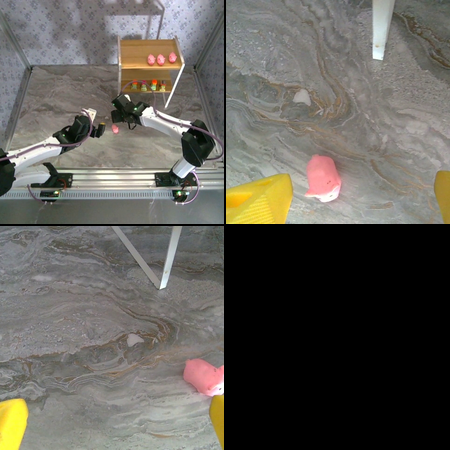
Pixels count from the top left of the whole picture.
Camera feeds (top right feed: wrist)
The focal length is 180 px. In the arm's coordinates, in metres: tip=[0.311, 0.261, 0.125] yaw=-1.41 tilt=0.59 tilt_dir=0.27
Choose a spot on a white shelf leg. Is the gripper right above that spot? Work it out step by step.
White shelf leg: at (381, 27)
Where the gripper would land: (370, 158)
Gap right in the image ≈ 0.015 m
Gap up in the image ≈ 0.109 m
Image right, in the arm's axes = (cos(yaw), sin(yaw)) = (cos(-1.41), sin(-1.41)) = (0.160, -0.987)
Image up, in the arm's axes = (-sin(yaw), cos(yaw)) = (0.987, 0.160)
Move = gap right * image right + gap up * image up = 0.015 * (0.160, -0.987) + 0.109 * (0.987, 0.160) = (0.110, 0.003) m
Goal = tip + move = (0.311, 0.261) + (0.110, 0.003) = (0.421, 0.264) m
Distance to move = sqrt(0.110^2 + 0.003^2) = 0.110 m
Lined up (within 0.02 m)? 0.110 >= 0.02, so no
